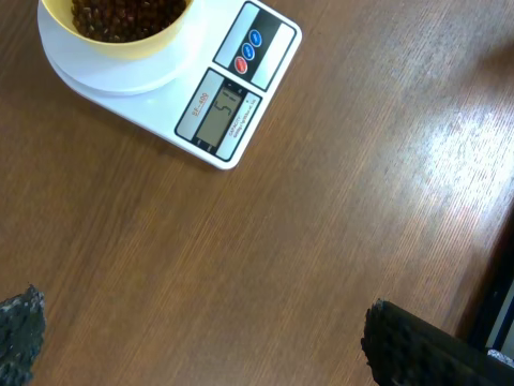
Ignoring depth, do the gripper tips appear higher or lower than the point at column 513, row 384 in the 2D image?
higher

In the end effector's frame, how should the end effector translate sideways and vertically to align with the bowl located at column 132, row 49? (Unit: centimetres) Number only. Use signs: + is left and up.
[+5.7, +5.5]

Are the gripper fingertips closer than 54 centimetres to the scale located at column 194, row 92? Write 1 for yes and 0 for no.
1

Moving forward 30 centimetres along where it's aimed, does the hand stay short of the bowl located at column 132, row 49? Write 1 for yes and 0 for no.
0

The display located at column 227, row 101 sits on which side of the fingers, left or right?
right

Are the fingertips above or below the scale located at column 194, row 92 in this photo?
below

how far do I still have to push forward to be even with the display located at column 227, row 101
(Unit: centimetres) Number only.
24.2

